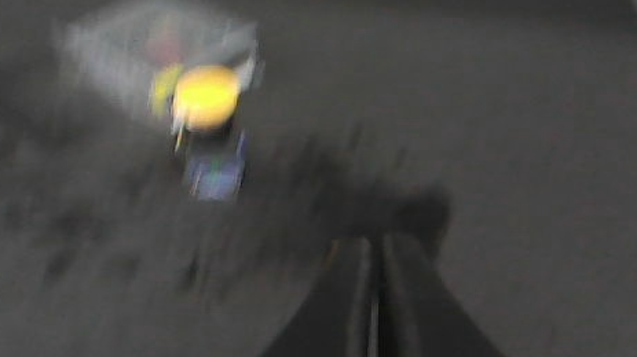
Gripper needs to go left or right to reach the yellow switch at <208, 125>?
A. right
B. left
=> B. left
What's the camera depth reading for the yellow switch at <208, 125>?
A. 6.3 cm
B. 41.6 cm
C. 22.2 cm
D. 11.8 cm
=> B. 41.6 cm
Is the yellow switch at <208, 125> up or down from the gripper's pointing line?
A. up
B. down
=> B. down
